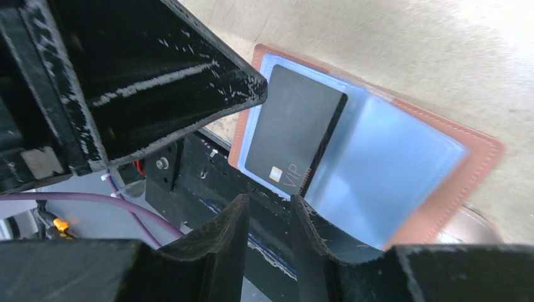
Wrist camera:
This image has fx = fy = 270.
To fit around the grey-silver credit card seen at [303, 107], the fingers should spread 0.054 m.
From where the picture was taken, the grey-silver credit card seen at [303, 107] is about 0.181 m away.
